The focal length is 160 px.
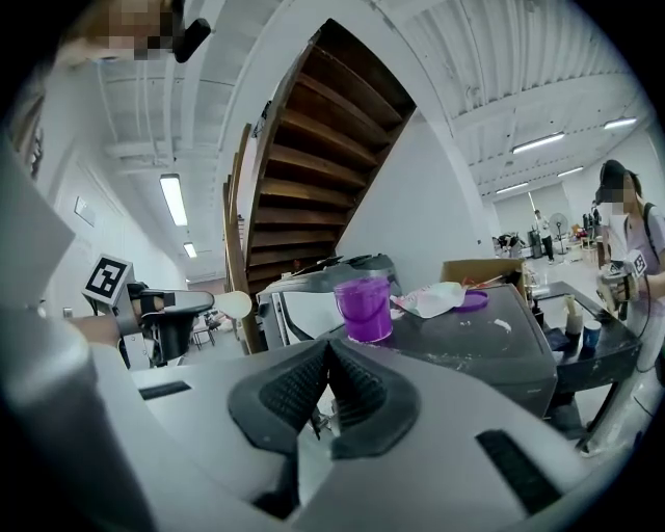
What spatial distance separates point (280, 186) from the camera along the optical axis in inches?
48.18

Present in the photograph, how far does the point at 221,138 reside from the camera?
3.166 ft

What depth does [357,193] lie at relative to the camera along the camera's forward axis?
183.1 cm

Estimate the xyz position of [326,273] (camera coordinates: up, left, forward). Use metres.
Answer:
(-0.053, 0.038, 0.826)

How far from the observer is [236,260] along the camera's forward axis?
1.531m

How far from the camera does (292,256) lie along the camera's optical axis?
198.1cm

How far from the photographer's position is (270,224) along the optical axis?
145.4 centimetres

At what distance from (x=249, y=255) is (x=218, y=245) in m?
3.328

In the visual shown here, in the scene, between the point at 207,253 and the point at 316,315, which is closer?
the point at 316,315

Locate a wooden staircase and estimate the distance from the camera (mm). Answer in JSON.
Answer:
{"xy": [312, 156], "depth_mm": 1206}

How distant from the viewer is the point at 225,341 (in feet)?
9.833

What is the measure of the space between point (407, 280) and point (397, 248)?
359 mm

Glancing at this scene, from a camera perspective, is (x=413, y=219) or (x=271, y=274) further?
(x=271, y=274)

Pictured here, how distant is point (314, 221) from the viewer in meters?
1.708

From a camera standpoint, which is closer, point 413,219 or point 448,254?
point 448,254

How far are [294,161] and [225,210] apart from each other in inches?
40.57

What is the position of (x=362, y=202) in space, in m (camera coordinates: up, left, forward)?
(0.762, -0.346, 1.836)

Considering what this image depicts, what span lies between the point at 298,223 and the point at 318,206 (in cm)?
29.4
